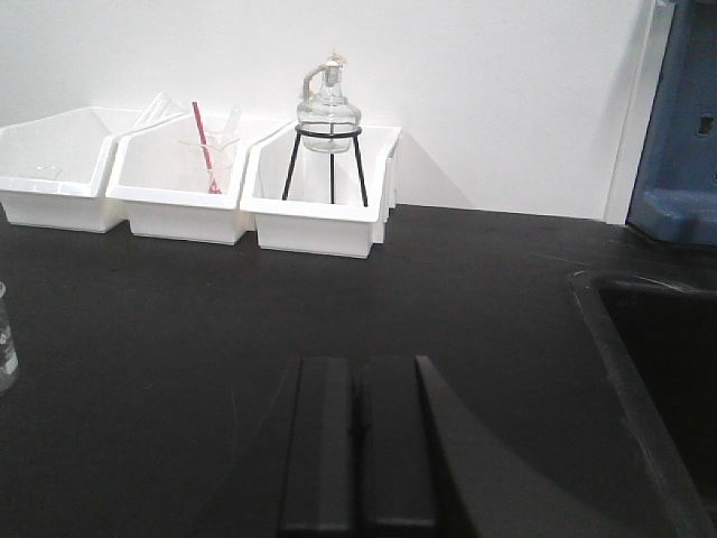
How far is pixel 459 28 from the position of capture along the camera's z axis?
2.366 feet

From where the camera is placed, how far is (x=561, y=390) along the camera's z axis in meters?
0.433

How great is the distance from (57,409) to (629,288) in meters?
0.545

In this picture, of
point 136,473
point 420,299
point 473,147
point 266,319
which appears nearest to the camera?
point 136,473

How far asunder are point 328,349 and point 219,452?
136mm

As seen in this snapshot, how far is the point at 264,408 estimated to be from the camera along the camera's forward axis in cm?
39.8

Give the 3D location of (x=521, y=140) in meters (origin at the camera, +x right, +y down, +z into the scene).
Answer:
(0.225, -0.153, 0.766)

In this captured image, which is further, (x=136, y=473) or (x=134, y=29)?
(x=134, y=29)

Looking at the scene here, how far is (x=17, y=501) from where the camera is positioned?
321mm

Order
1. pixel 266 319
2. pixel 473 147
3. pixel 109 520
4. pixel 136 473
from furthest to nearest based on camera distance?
pixel 473 147, pixel 266 319, pixel 136 473, pixel 109 520

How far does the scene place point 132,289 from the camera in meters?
0.555

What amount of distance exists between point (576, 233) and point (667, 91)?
20.1 centimetres

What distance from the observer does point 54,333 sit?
48.1cm

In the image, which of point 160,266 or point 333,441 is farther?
point 160,266

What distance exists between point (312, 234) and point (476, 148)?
0.295m

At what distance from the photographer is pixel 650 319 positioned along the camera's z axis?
0.544 meters

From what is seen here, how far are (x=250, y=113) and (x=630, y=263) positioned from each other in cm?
54.7

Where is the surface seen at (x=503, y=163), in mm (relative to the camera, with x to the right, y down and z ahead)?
(205, -125, 783)

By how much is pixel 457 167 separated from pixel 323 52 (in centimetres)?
24.7

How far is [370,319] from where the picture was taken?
516mm

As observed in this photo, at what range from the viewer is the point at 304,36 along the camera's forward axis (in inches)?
29.77

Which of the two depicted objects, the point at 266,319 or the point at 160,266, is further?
the point at 160,266

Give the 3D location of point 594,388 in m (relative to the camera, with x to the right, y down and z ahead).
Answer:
(0.184, 0.107, 0.435)
